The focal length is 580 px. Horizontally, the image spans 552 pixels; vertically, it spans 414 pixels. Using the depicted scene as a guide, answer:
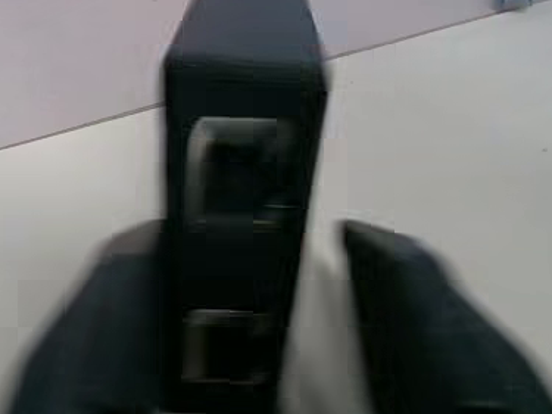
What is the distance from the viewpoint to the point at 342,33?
221mm

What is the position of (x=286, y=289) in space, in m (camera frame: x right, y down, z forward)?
(0.001, 0.011, 0.081)

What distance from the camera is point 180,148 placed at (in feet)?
0.230

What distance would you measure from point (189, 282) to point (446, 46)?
0.167m

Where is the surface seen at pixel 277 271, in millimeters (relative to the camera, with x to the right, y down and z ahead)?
(0, 9, 79)

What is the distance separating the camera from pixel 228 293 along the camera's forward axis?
0.265 feet

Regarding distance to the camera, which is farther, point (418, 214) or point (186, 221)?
point (418, 214)

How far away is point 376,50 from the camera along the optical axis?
0.209m

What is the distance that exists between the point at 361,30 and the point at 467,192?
10.1 centimetres

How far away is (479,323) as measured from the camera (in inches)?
3.22

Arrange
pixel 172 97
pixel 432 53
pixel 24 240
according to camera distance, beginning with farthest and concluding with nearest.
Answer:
pixel 432 53 > pixel 24 240 > pixel 172 97

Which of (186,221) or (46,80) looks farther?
(46,80)

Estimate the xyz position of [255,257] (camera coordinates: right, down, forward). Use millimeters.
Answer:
(-3, 7, 78)

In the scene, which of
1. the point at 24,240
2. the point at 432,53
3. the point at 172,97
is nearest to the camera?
the point at 172,97

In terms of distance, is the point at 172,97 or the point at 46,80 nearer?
the point at 172,97

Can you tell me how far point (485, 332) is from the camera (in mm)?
80

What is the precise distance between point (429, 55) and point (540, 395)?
0.155 m

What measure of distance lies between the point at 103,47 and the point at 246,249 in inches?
6.10

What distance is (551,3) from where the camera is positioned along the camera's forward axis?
25.1 centimetres

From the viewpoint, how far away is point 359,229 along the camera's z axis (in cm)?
11.1

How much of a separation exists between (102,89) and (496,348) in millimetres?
146

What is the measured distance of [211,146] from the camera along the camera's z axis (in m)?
0.072

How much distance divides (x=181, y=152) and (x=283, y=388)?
4.3 centimetres
